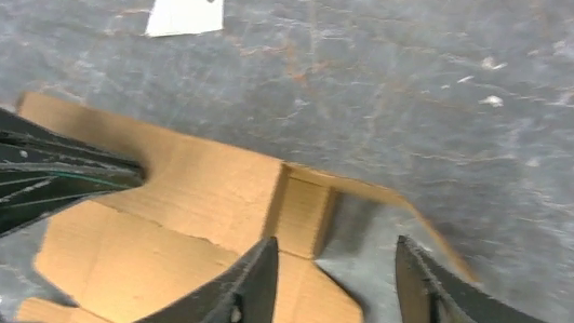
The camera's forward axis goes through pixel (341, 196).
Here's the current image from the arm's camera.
Taking the point where the gripper's fingers meet when closed as the origin, give the x, y, z location of the white paper scrap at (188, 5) in cm along the camera axes, x forward, y right, z down. Answer: 18.6, -12.0, -17.0
